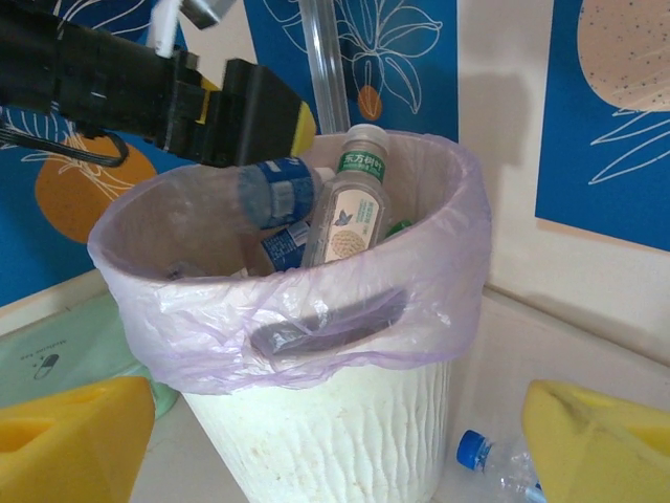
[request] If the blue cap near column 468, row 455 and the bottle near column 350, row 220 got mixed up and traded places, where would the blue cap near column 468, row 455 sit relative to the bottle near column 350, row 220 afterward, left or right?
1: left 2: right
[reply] 1
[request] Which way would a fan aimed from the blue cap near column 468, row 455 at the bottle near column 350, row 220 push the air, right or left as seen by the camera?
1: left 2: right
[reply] 1
